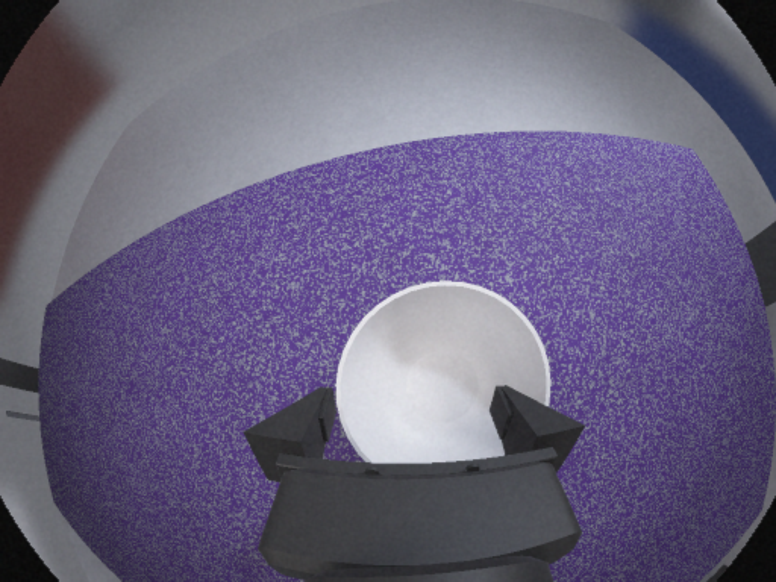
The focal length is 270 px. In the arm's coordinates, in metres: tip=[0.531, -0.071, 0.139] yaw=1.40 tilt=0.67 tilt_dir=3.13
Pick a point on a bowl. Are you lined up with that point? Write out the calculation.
Bowl: pixel (435, 373)
Spot straight below the gripper: (420, 393)
Offset right in the picture ~ 0.013 m
Offset up in the picture ~ 0.015 m
Picture right, in the arm's axes = (cos(yaw), sin(yaw)) = (cos(1.40), sin(1.40)) = (0.170, 0.985)
Picture up, in the arm's axes = (-sin(yaw), cos(yaw)) = (-0.985, 0.170)
Move = offset right * picture right + offset up * picture up = 0.013 * (0.170, 0.985) + 0.015 * (-0.985, 0.170) = (-0.013, 0.015) m
Target = tip + move = (0.531, -0.071) + (-0.013, 0.015) = (0.518, -0.056) m
Length of the move = sqrt((-0.013)**2 + 0.015**2) = 0.01985 m
Lined up (within 0.02 m)? 0.01985 < 0.02, so yes
